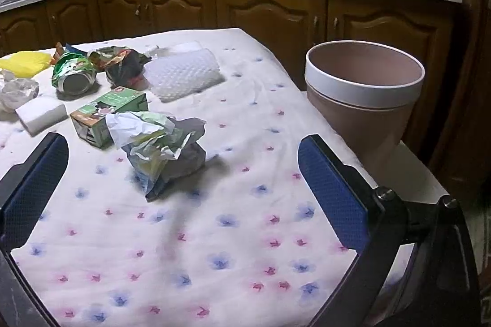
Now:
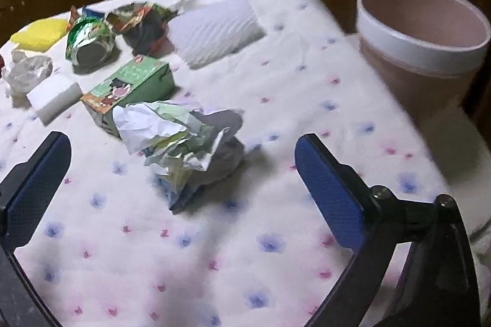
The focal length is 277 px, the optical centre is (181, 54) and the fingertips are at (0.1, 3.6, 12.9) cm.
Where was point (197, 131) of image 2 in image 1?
[171, 131]
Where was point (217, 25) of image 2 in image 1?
[185, 69]
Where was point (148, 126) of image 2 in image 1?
[134, 126]
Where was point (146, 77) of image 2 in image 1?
[126, 102]
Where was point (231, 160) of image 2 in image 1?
[195, 161]
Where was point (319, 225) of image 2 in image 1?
[266, 209]
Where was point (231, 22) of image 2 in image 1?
[197, 67]
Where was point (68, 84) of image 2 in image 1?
[56, 104]
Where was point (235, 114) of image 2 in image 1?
[199, 121]
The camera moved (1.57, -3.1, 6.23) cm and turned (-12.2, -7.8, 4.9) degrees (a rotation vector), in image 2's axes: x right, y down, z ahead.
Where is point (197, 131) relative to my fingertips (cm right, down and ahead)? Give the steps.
Match in image 1: (171, 131)
Lens distortion: small
With the camera's turn undone = (171, 131) rotated by (12.2, 7.8, -4.9) degrees = (213, 69)
Disparity in y = 69 - 131 = -62 px
Pixels from centre = 69 - 54 = 15 px
Depth = (focal length * move down - pixels from centre * move ahead) / disparity = (277 * (-3.1) - 15 * 6.23) / (-62) = (-858.7 - 93.45) / (-62) = -952.15 / (-62) = 15.4 cm
Right of the camera = (x - centre x) * depth / focal length = (197 - 181) * 15.4 / 277 = 0.9 cm
Down from the camera = (y - centre y) * depth / focal length = (131 - 54) * 15.4 / 277 = 4.3 cm
Offset = (right, down, depth) - fingertips = (0.9, 4.3, 15.4) - (0.1, 3.6, 12.9) = (0.8, 0.7, 2.5) cm
Between the fingers? no
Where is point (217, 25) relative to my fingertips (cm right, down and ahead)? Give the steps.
Match in image 1: (185, 69)
Lens distortion: small
With the camera's turn undone = (185, 69) rotated by (12.2, 7.8, -4.9) degrees = (222, 7)
Disparity in y = 7 - 25 = -18 px
Pixels from centre = 7 - 54 = -47 px
Depth = (focal length * move down - pixels from centre * move ahead) / disparity = (277 * (-3.1) - (-47) * 6.23) / (-18) = (-858.7 - (-292.81)) / (-18) = -565.89 / (-18) = 31.4 cm
Right of the camera = (x - centre x) * depth / focal length = (217 - 181) * 31.4 / 277 = 4.1 cm
Down from the camera = (y - centre y) * depth / focal length = (25 - 54) * 31.4 / 277 = -3.3 cm
Offset = (right, down, depth) - fingertips = (4.1, -3.3, 31.4) - (0.1, 3.6, 12.9) = (4.0, -6.9, 18.5) cm
Between the fingers? no
